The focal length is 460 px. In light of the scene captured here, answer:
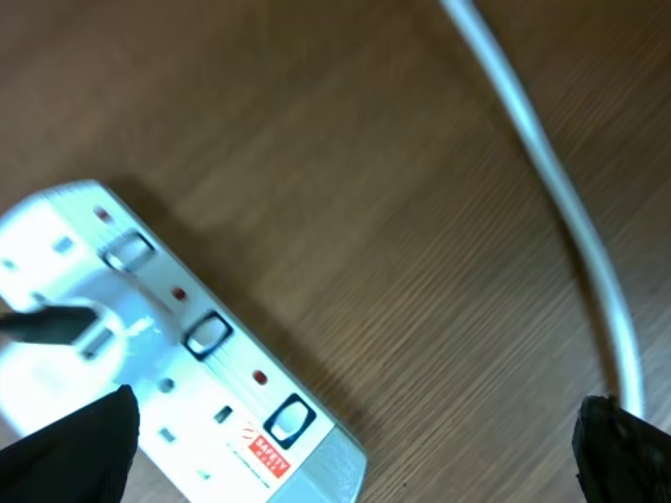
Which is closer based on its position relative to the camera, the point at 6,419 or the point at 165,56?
the point at 6,419

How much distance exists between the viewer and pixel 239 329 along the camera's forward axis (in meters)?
0.216

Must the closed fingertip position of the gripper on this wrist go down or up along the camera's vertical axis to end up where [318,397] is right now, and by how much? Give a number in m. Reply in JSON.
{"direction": "down", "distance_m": 0.038}

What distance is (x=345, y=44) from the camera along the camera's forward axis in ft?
0.851

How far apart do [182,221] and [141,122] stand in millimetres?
62

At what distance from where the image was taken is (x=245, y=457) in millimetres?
198

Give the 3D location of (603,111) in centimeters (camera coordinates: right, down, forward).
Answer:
(15.3, -8.0, 24.9)

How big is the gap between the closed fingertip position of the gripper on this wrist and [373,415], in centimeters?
13.8

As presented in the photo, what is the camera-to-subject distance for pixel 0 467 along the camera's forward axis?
0.064 meters

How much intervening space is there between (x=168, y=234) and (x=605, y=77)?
0.261m

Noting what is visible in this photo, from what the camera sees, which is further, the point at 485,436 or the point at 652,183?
the point at 652,183

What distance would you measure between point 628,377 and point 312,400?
16.0 centimetres

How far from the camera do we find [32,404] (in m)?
0.173

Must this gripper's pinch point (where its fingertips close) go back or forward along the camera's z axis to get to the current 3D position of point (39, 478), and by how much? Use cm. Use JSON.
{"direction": "back", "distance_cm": 2.6}

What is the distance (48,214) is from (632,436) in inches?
9.39

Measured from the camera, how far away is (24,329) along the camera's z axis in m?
0.152

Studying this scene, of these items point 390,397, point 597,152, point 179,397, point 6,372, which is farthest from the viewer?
point 597,152

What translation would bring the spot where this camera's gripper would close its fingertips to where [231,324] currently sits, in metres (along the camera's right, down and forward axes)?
(-0.053, 0.000, 0.120)

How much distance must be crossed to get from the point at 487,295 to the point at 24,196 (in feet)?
0.818

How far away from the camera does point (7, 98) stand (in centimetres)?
25.6

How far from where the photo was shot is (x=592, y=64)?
0.835ft

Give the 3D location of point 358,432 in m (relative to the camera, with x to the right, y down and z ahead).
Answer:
(0.012, 0.089, 0.222)

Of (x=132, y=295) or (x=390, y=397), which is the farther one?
(x=390, y=397)

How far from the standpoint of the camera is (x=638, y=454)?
7.2cm

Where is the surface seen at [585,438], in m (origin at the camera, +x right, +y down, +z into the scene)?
(0.051, 0.038, 0.089)

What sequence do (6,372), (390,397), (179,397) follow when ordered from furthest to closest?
(390,397) → (179,397) → (6,372)

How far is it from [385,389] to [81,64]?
0.798 feet
